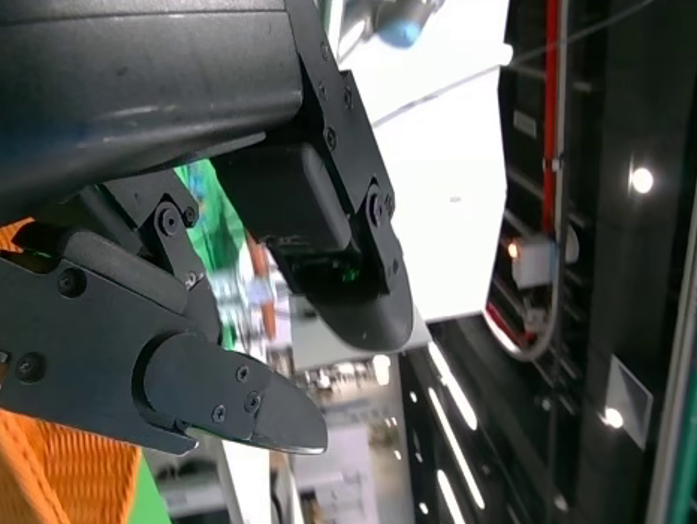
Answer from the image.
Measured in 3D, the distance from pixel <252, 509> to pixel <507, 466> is 5.4 meters.
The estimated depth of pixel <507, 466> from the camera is 6.2 meters.
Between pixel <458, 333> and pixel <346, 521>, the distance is 2.3 meters.
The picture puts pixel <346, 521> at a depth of 6.0 meters.
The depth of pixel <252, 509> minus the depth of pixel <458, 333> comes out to -5.0 meters.
